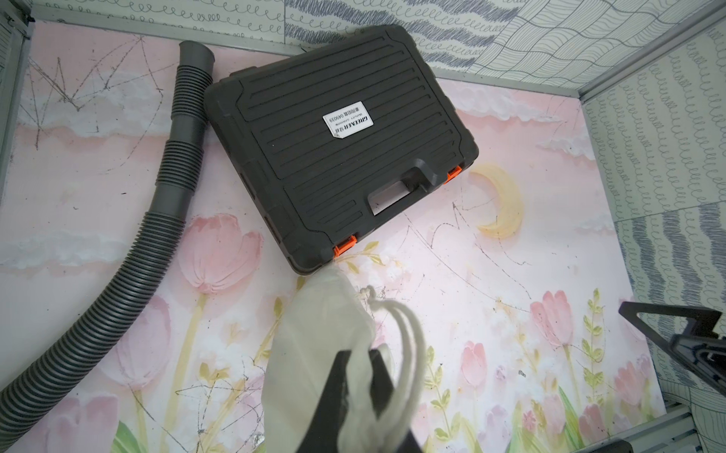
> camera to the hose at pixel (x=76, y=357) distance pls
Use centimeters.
approximately 27.6cm
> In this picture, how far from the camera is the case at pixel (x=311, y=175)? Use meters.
approximately 0.349m
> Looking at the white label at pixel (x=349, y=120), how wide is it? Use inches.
approximately 1.6in
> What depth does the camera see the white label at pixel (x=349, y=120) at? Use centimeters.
approximately 38.6cm
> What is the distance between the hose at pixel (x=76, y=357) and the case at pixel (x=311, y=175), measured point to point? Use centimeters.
approximately 32.1cm
